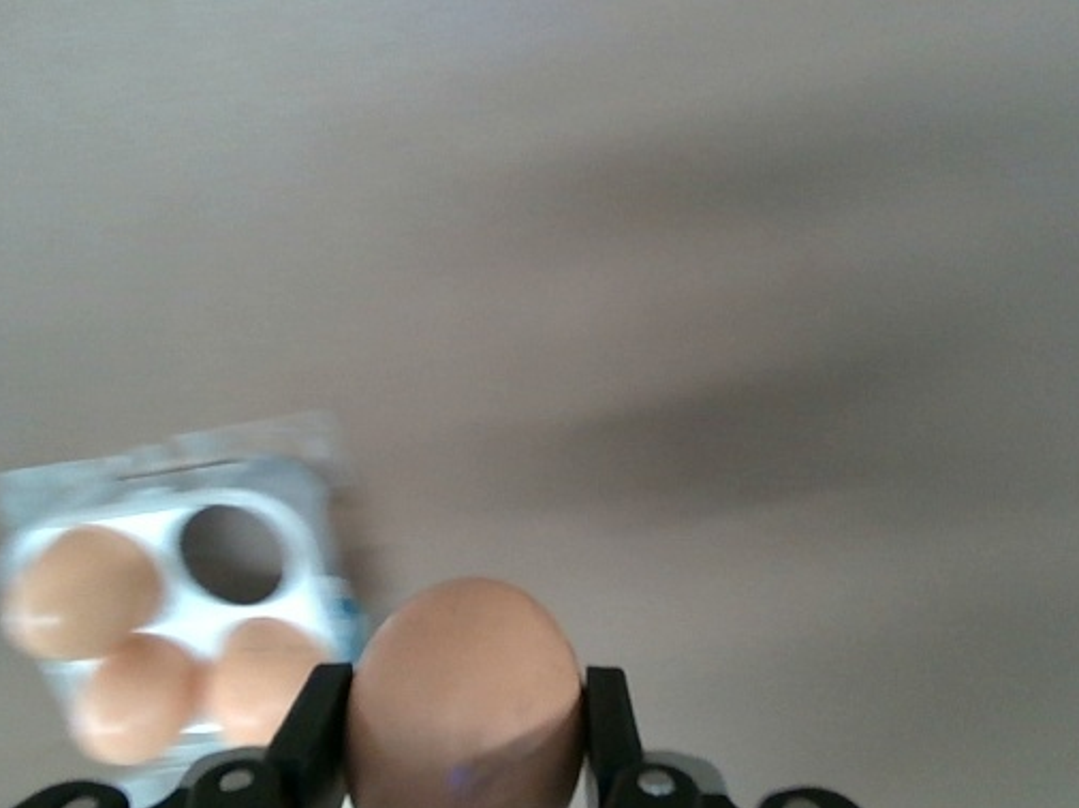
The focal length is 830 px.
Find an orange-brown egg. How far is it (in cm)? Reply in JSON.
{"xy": [139, 697], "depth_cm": 26.9}
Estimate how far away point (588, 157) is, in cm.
25.5
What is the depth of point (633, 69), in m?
0.24
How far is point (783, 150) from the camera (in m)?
0.25
